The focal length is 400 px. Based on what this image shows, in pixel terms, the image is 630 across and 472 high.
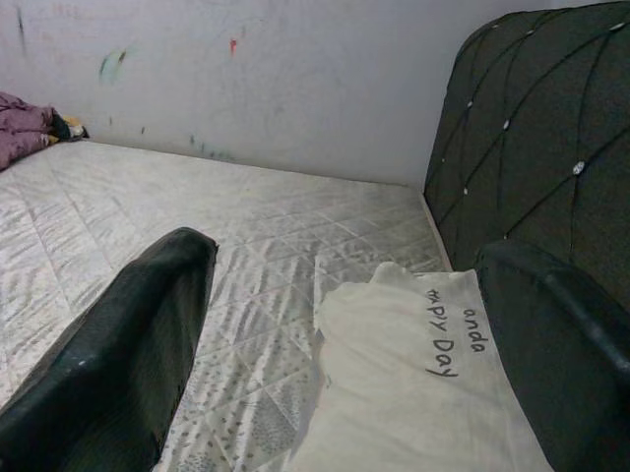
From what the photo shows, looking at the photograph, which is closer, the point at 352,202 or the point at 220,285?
the point at 220,285

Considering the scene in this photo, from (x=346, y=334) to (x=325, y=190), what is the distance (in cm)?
78.4

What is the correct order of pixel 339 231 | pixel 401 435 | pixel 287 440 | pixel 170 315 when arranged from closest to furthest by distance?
1. pixel 170 315
2. pixel 401 435
3. pixel 287 440
4. pixel 339 231

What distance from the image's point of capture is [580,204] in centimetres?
49.2

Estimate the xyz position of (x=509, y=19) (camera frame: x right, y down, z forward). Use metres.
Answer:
(0.466, -0.507, 0.951)

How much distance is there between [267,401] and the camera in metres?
0.566

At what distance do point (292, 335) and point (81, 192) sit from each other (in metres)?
0.756

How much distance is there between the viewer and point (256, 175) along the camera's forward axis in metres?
1.317

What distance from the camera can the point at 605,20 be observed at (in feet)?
1.777

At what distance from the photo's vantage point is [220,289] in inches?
30.35

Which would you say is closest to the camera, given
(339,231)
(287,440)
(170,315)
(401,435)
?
(170,315)

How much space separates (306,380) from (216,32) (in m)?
1.111

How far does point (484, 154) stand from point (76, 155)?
4.037 ft

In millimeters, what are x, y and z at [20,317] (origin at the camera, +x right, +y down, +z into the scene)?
(-476, 139, 651)

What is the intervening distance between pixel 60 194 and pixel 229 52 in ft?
2.160

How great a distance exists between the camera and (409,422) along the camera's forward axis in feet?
1.234

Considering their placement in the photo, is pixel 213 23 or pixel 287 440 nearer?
pixel 287 440

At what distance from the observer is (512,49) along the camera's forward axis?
0.799m

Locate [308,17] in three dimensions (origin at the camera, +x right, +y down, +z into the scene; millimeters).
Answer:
(-16, -644, 1197)

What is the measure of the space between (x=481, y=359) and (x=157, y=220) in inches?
31.64

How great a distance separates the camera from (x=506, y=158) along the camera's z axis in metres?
0.721

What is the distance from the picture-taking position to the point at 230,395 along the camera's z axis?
0.567m
